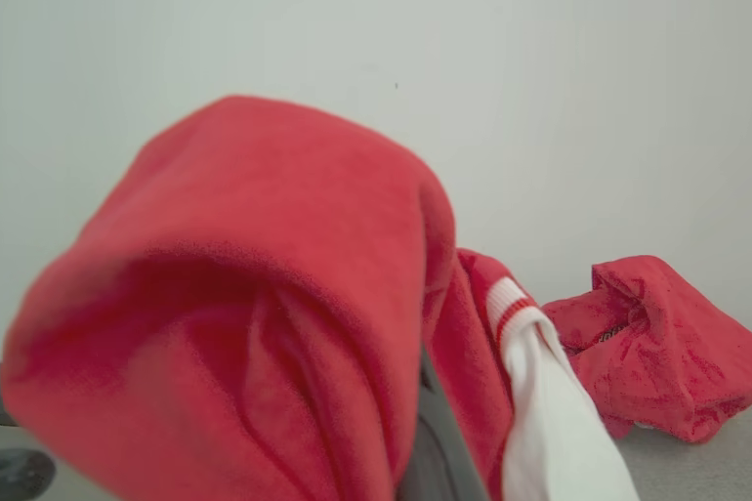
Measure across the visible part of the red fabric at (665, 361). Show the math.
True span: about 14.7 cm
Endpoints: (593, 271), (719, 428)
Apparent span = sqrt((719 - 593)^2 + (428 - 271)^2) = 201 px
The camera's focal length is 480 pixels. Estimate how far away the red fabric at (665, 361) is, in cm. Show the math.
Depth = focal length * true span / apparent span = 480 * 14.7 / 201 = 35.1 cm
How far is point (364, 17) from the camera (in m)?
0.585
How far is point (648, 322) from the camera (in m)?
0.354
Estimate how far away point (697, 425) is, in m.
0.333
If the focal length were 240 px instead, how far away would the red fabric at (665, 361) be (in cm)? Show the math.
Depth = focal length * true span / apparent span = 240 * 14.7 / 201 = 17.6 cm
